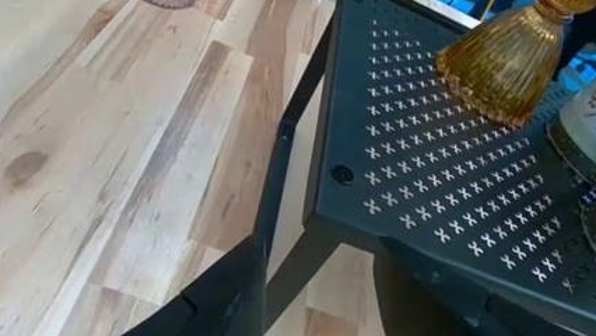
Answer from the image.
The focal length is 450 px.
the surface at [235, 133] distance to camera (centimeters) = 37.5
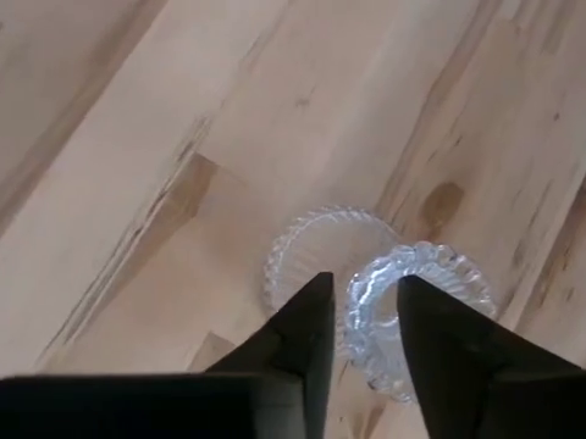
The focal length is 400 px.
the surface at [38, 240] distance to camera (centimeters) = 16.4
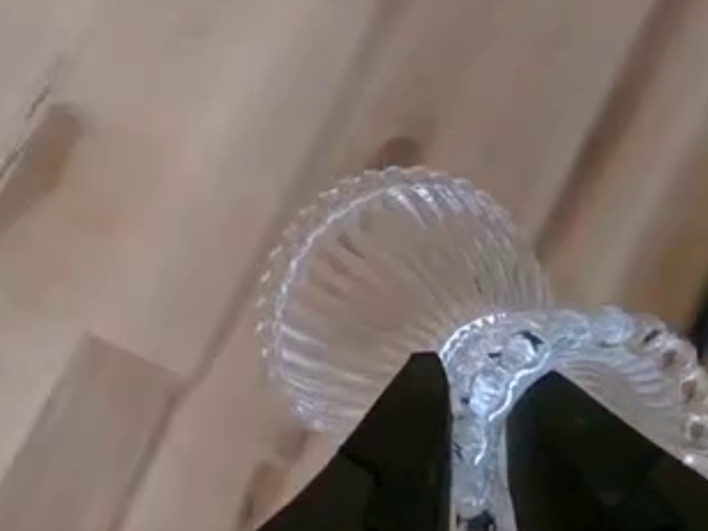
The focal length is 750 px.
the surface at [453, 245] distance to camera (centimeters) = 14.3
